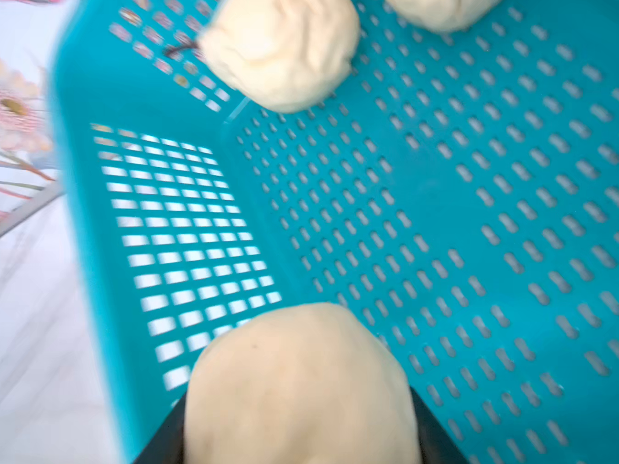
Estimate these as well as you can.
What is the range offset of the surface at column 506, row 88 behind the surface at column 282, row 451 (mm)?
approx. 89 millimetres
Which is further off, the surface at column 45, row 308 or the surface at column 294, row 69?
the surface at column 45, row 308
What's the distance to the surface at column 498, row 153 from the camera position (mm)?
approx. 152 millimetres
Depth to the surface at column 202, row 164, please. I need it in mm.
approx. 205 millimetres
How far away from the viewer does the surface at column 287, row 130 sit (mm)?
approx. 211 millimetres
